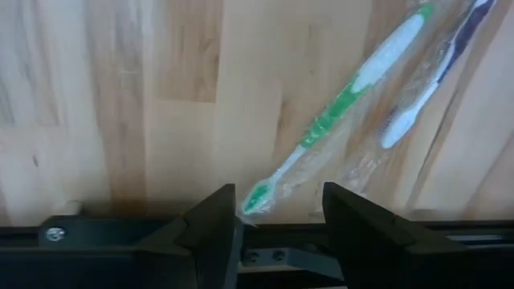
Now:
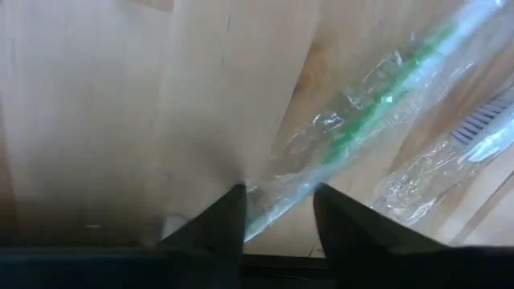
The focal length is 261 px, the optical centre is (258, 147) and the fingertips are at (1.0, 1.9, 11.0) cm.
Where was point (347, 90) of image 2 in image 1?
[314, 115]
